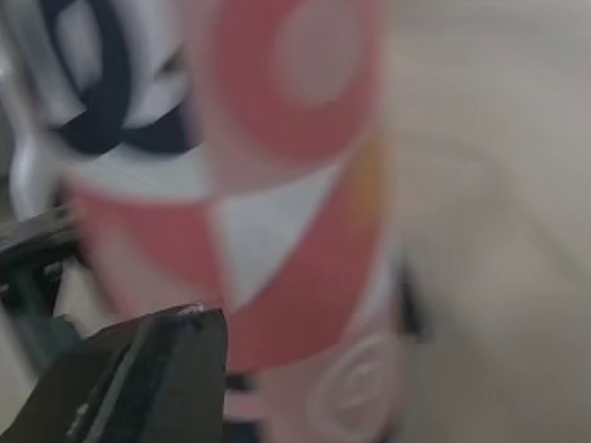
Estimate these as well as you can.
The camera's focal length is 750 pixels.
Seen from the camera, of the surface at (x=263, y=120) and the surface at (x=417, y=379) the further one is the surface at (x=417, y=379).
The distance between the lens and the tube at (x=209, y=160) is 12.5 centimetres.
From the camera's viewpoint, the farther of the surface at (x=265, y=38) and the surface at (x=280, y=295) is the surface at (x=280, y=295).
